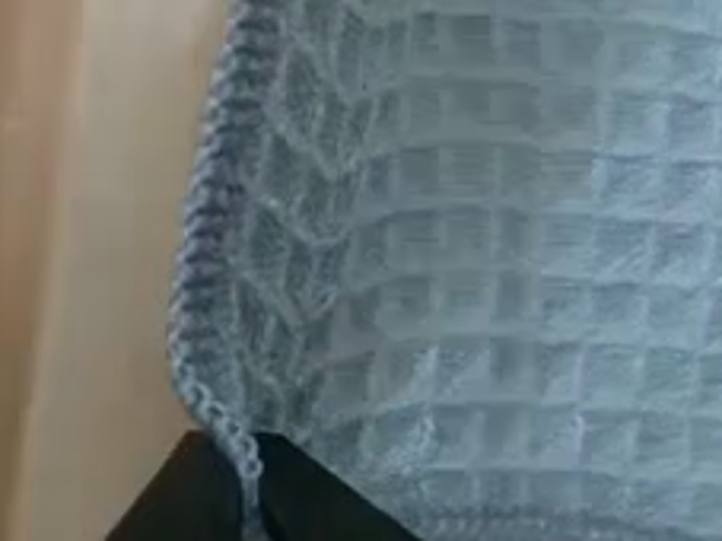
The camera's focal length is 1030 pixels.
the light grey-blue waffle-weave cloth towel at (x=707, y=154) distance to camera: 129 mm.
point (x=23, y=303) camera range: 110 mm.
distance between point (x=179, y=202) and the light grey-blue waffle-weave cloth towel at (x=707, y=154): 61 mm.
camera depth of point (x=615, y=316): 125 mm.
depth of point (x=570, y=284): 125 mm.
